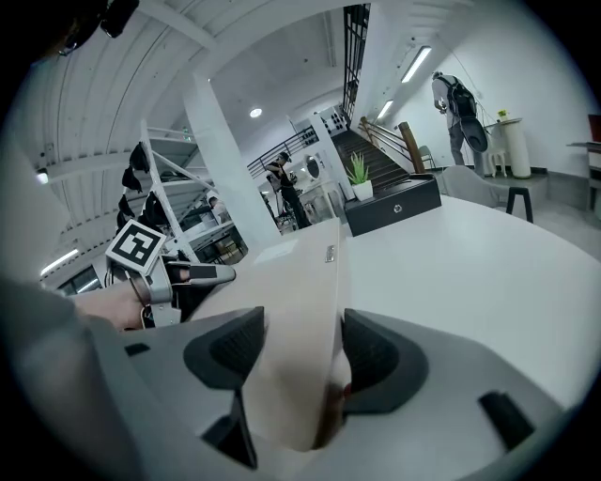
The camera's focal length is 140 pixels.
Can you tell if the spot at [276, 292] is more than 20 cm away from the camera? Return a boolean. False
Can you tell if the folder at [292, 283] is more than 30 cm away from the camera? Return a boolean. False
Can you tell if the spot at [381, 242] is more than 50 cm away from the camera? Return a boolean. False
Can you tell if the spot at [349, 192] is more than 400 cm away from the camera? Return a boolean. False
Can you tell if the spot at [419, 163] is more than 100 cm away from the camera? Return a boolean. True
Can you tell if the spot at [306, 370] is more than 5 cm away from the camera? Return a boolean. True
